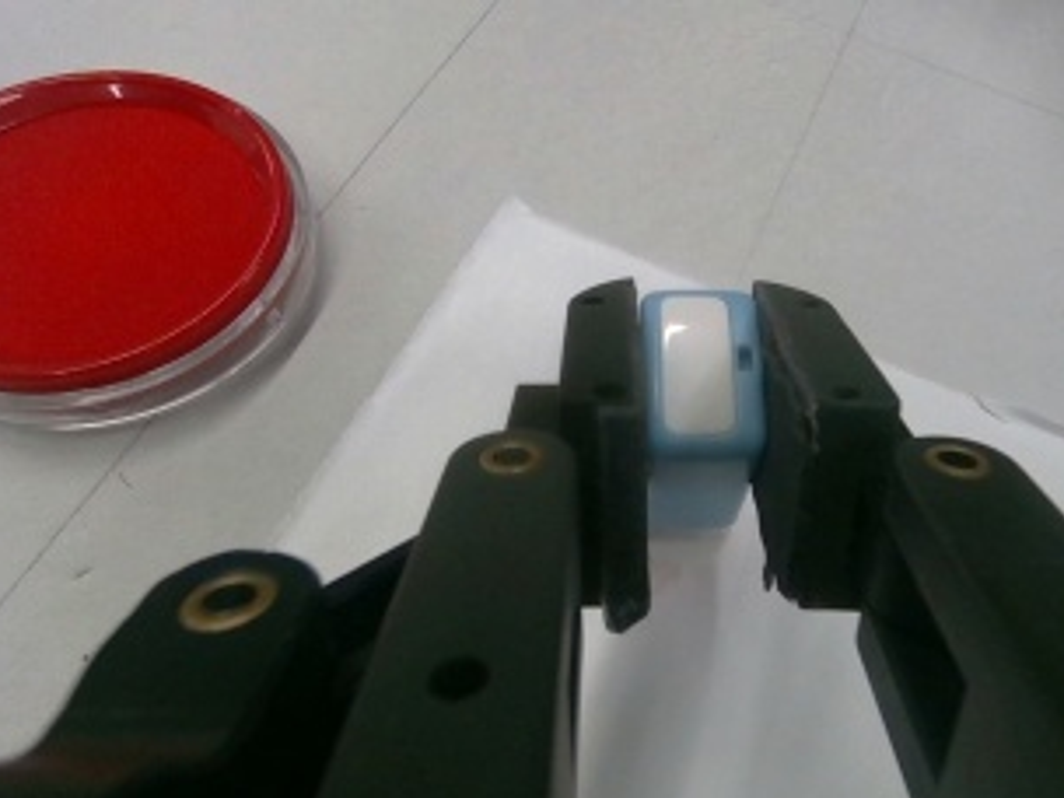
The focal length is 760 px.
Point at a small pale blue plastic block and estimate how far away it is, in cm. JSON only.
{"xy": [698, 323], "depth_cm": 10.5}
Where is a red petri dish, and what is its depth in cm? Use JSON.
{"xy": [106, 271], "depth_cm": 14.4}
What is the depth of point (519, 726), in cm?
5.0
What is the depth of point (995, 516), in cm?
7.1
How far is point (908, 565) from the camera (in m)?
0.077
